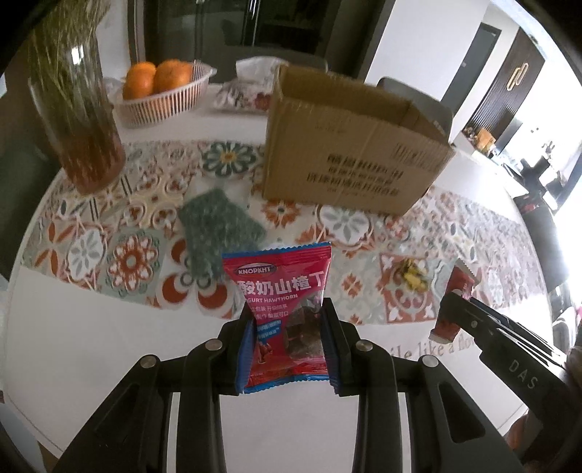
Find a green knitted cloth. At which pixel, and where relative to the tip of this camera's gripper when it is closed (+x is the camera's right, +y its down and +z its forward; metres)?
(218,226), offset (-0.078, -0.059, 0.112)

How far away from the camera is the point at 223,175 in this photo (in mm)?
317

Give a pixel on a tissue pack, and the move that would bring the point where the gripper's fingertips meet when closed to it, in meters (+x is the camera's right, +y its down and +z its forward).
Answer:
(244, 95), offset (-0.091, -0.348, 0.246)

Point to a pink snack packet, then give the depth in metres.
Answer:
(282, 291), 0.108 metres

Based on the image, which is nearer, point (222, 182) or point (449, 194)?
point (222, 182)

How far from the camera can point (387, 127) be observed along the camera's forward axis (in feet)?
0.62

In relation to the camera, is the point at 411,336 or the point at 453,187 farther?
the point at 453,187

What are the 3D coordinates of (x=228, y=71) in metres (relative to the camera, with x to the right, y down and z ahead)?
(-0.166, -0.489, 0.463)

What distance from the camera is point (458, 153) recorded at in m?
0.57

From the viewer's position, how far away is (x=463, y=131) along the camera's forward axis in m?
1.81

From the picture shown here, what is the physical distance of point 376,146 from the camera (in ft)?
0.70

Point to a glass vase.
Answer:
(84, 120)

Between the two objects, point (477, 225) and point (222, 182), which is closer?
point (222, 182)

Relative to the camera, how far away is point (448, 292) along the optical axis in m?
0.14

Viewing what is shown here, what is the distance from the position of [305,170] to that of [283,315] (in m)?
0.19

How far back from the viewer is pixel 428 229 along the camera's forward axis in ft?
1.12

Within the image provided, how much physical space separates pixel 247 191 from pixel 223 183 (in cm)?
4.0

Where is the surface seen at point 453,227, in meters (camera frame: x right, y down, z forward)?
(0.334, -0.039, 0.362)

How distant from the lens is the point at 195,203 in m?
0.26

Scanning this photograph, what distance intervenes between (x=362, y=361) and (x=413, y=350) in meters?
0.23

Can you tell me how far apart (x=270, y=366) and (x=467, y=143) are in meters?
2.95
